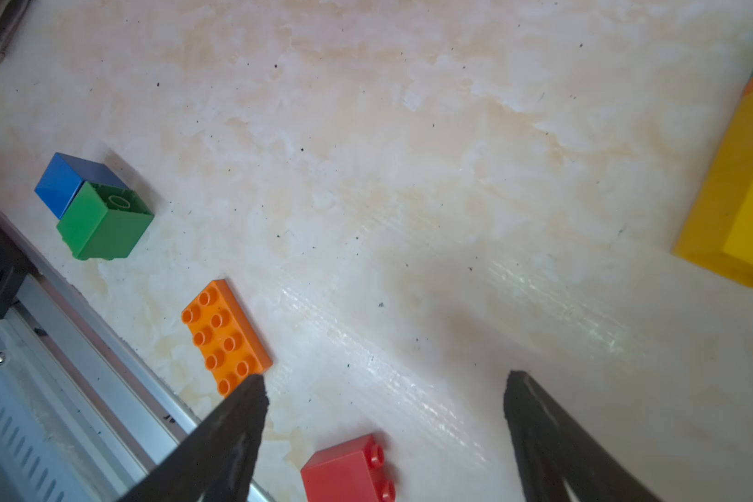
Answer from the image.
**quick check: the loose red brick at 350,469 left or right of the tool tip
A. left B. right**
A.

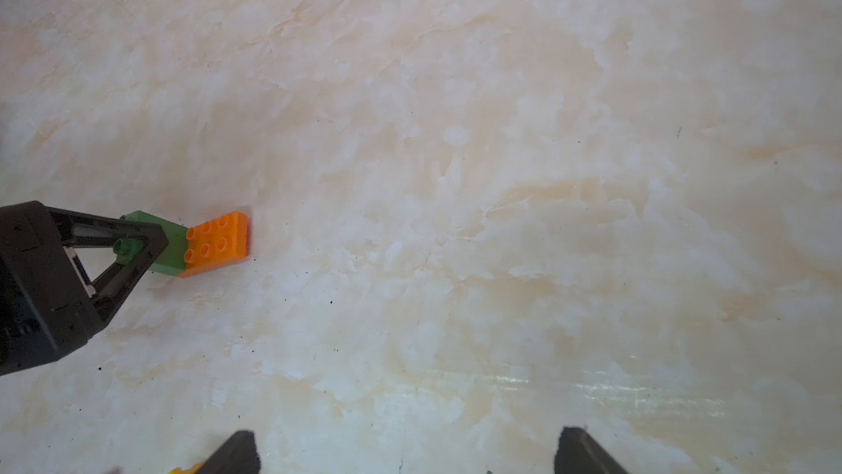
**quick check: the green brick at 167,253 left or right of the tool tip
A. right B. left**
B.

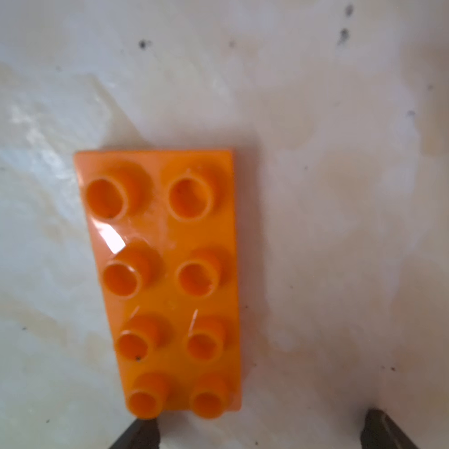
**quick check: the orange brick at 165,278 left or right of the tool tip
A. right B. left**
B.

